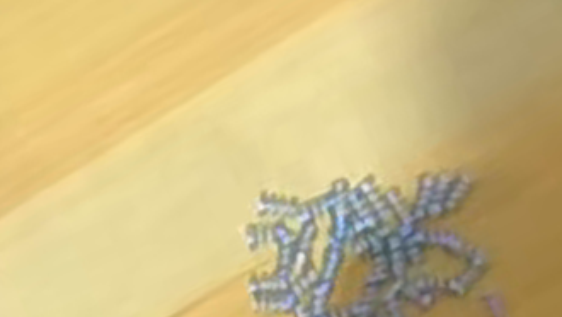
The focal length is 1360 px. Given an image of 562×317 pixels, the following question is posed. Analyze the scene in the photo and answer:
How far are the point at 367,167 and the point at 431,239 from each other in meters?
0.026

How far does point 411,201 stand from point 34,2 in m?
0.115

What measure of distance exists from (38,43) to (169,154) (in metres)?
0.047

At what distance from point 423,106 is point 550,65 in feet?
0.119

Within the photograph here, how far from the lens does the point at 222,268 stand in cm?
35.5

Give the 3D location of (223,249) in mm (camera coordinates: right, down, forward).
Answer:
(-15, 24, 357)

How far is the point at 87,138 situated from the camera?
361mm

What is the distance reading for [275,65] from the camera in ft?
1.214

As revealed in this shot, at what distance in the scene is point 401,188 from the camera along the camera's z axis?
36.2 centimetres

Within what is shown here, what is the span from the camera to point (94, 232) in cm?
35.6

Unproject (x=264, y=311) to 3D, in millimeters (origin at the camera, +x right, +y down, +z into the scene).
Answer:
(-4, 40, 352)

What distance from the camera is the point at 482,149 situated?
363 millimetres

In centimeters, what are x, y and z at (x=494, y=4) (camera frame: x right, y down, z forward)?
(5.8, -4.2, 37.3)

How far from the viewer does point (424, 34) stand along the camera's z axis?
14.63 inches

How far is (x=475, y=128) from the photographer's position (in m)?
0.365

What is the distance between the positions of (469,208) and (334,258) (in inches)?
1.49

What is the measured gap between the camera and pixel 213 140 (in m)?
0.363
